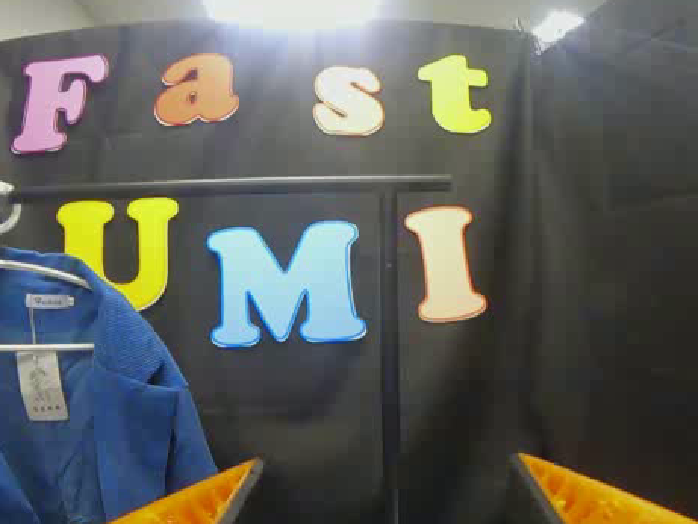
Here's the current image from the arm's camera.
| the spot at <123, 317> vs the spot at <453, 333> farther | the spot at <453, 333> |
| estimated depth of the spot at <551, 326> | 99 cm |
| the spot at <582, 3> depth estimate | 258 cm |
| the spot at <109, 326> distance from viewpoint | 46 cm |
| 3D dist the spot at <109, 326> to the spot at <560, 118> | 108 cm |
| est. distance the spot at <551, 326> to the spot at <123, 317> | 86 cm |
